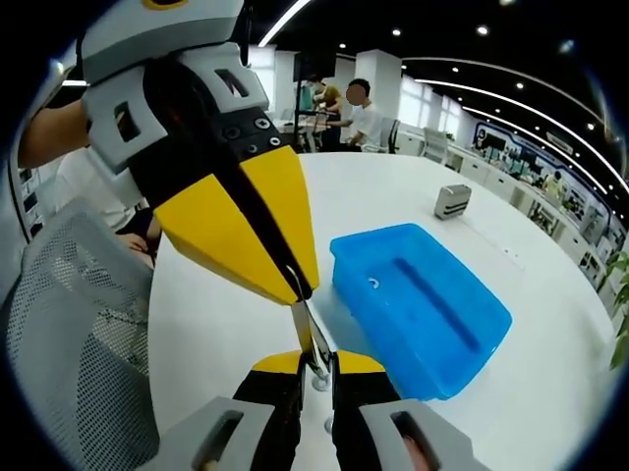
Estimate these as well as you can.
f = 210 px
Which of the container at (423,304) or point (180,215) is the shorter distance from the camera? Answer in a sentence.
I'd say point (180,215).
How far does the camera sit from point (260,151)? Answer in a sentence.
It's about 6 cm away.
Can you tell how far point (240,348) is from the camera? Answer in a sentence.
It's roughly 16 cm from the lens.
At what distance from the camera does point (303,111) appear? Tell me briefly.
About 148 cm.
What distance separates point (272,194) from the camera? Tell me briefly.
Somewhere near 6 cm.
Could you estimate how far point (460,125) is from the camera? Tell me briefly.
Maybe 404 cm.
Not the pixel distance, the real one: how far is the container at (423,304) from point (260,151)? Tell me briefly.
About 22 cm, straight-line.
